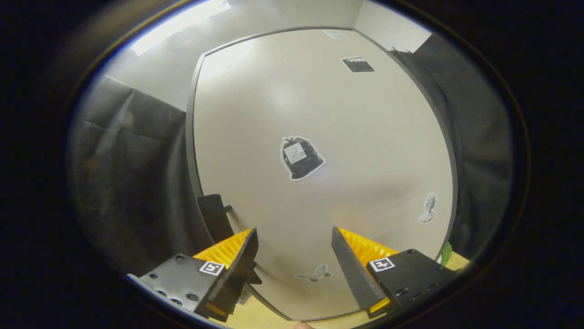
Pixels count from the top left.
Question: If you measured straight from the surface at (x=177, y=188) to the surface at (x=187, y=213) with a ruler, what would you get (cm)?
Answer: 13.7

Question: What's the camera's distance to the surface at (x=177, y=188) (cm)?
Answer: 53.1

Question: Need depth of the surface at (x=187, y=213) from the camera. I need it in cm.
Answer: 52.8

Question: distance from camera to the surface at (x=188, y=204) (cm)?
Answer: 54.4

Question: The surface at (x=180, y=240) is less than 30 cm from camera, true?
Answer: No.

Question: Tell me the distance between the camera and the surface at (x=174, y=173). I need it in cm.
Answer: 53.5

